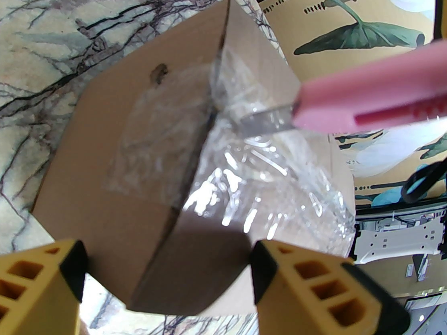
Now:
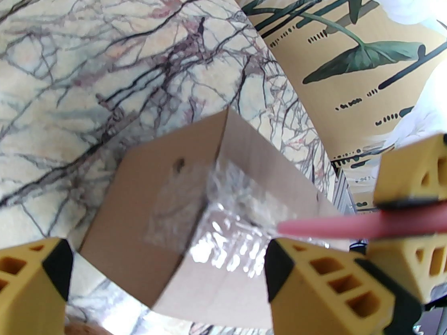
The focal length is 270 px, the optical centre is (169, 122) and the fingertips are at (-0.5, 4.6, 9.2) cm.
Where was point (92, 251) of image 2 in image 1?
[45, 208]
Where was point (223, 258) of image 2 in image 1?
[234, 210]
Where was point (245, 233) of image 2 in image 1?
[264, 172]
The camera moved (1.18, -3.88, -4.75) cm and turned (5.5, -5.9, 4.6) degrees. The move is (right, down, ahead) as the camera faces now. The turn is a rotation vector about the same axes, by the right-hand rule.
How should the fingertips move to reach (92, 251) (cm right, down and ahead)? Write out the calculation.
In image 1: (45, 208)
Lens distortion: too large to triangulate
Depth ~ 21.9 cm
Right of the camera ~ -7.1 cm
Down from the camera ~ 12.0 cm
From the fingertips = (right, down, depth) - fingertips = (-7.1, 12.0, 21.9) - (-0.5, 4.6, 9.2) = (-6.6, 7.4, 12.7) cm
Between the fingers? no
